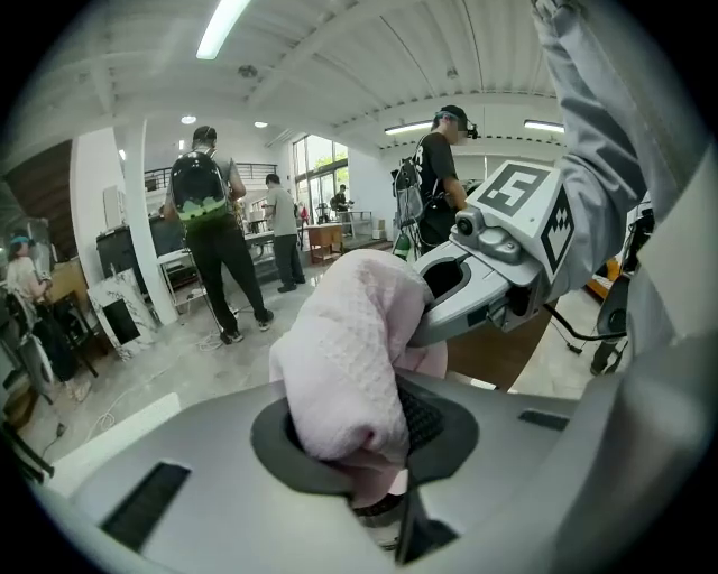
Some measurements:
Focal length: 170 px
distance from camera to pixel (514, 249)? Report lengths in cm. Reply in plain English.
Pixel (514, 249) lies at roughly 9.8 cm from the camera.
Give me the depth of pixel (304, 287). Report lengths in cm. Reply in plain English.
Pixel (304, 287) has a depth from the camera of 229.9 cm.
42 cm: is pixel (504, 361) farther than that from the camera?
yes
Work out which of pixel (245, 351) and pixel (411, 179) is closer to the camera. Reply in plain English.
Between pixel (245, 351) and pixel (411, 179), the one closer to the camera is pixel (411, 179).
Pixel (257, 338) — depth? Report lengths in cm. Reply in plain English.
From the lens, pixel (257, 338) is about 132.5 cm away.
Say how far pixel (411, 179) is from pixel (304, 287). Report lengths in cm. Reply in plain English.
A straight line from pixel (411, 179) to pixel (304, 287) would be 188.8 cm long.
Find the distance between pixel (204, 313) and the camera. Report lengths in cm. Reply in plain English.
Pixel (204, 313) has a depth from the camera of 167.1 cm.
